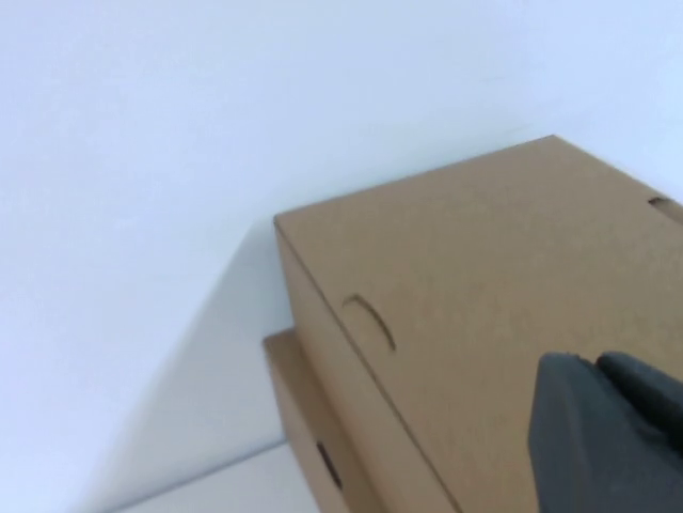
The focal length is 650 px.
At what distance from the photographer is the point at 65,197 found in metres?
0.444

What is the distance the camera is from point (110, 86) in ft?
1.347

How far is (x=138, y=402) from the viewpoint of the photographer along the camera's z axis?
1.909 feet

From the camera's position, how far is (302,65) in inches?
17.58

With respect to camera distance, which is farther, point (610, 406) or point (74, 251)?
point (74, 251)

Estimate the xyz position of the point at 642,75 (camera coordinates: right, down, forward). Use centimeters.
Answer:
(25.8, -16.1, 56.5)

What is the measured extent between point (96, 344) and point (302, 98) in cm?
25.8

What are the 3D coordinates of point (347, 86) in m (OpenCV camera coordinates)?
(0.003, -0.127, 0.467)

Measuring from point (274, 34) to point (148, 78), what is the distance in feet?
0.282

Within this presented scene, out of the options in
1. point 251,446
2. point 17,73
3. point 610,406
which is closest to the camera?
point 610,406

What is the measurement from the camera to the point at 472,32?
480 mm

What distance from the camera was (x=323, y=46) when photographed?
44.5 cm

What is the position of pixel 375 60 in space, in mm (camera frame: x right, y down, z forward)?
(23, -144, 464)

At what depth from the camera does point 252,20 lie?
41.8 centimetres

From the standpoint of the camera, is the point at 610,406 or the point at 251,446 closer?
the point at 610,406

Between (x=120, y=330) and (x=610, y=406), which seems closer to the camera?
(x=610, y=406)

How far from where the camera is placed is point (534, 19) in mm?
493

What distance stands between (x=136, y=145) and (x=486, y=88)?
26.8 centimetres

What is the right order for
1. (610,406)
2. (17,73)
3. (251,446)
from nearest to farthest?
(610,406) → (17,73) → (251,446)

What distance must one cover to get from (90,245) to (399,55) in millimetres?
261

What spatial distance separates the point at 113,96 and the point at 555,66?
338 millimetres

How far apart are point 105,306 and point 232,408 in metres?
0.179

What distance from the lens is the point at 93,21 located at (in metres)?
0.386
